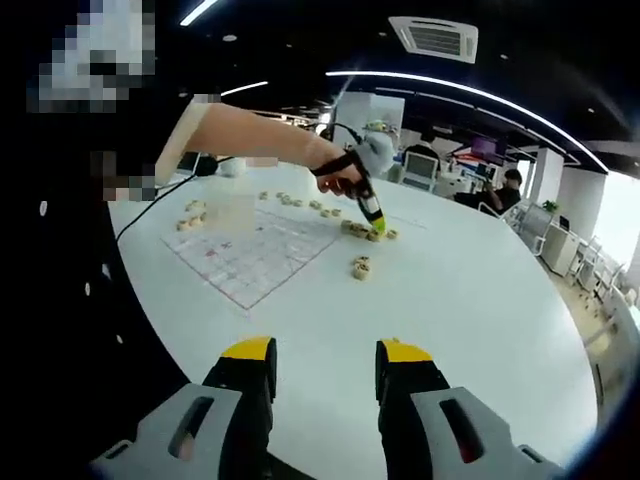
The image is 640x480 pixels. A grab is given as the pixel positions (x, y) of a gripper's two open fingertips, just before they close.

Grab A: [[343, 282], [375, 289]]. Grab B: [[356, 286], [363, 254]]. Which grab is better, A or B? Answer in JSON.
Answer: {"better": "B", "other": "misses"}

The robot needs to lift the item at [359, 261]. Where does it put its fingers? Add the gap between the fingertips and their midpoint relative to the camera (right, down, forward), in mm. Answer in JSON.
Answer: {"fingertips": [[347, 266], [375, 271]], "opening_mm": 44, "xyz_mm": [53, 43, 319]}

